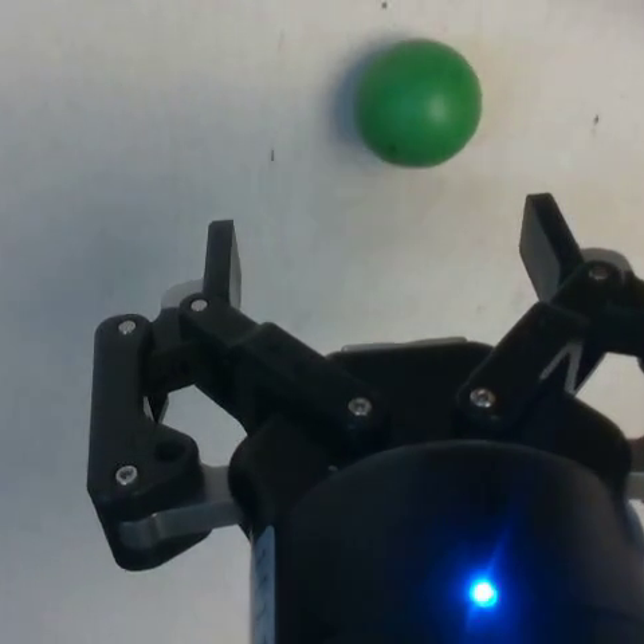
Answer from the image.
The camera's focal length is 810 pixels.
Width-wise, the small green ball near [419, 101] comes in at 4.3 cm.
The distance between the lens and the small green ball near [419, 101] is 26.8 cm.
